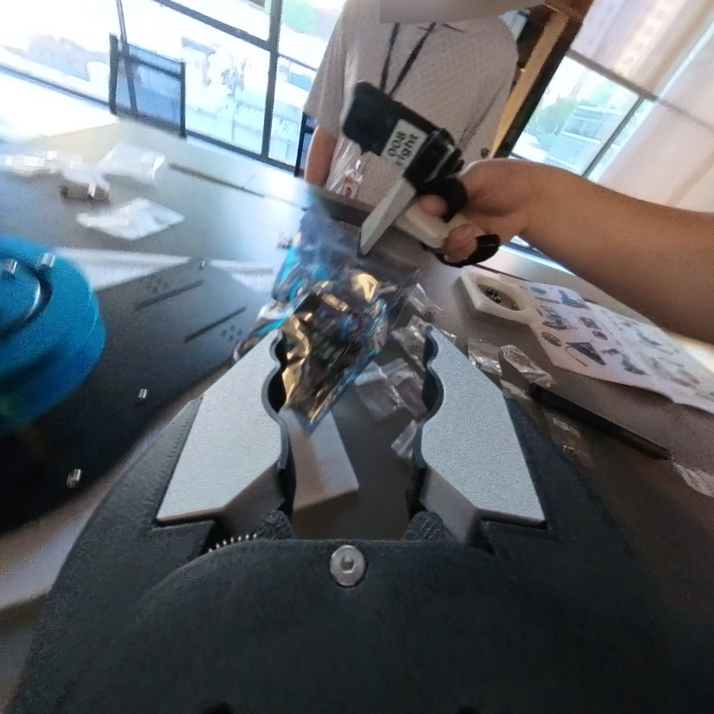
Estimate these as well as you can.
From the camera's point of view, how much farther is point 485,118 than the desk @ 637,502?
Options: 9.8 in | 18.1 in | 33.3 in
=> 18.1 in
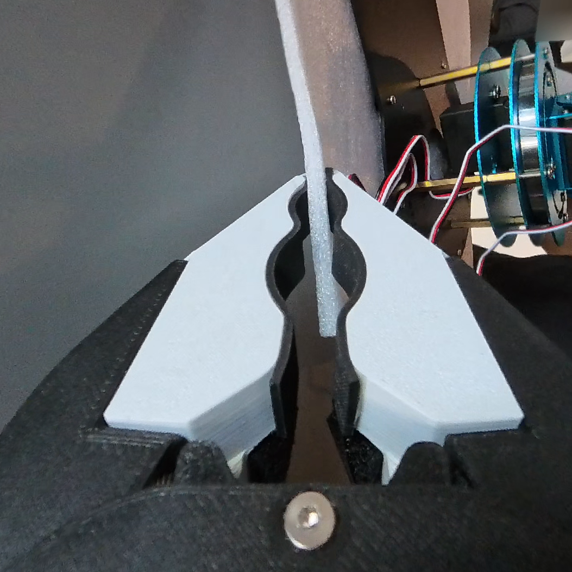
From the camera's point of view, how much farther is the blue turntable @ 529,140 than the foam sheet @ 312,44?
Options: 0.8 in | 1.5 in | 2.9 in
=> 1.5 in
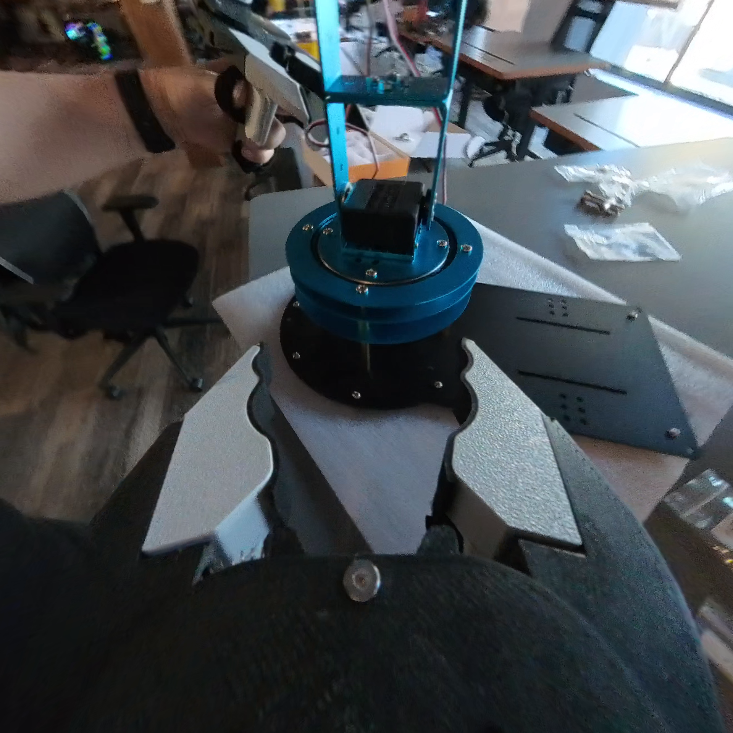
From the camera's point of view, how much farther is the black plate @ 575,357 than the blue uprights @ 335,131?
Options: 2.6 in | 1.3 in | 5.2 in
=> 2.6 in
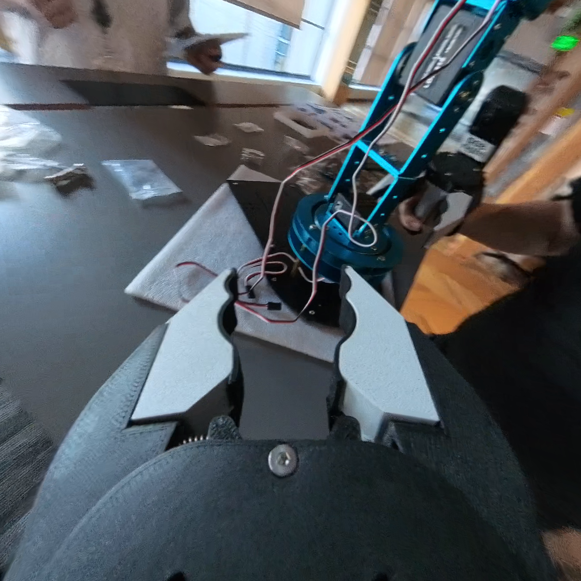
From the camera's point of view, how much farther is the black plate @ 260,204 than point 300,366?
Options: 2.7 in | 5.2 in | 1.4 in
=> 5.2 in
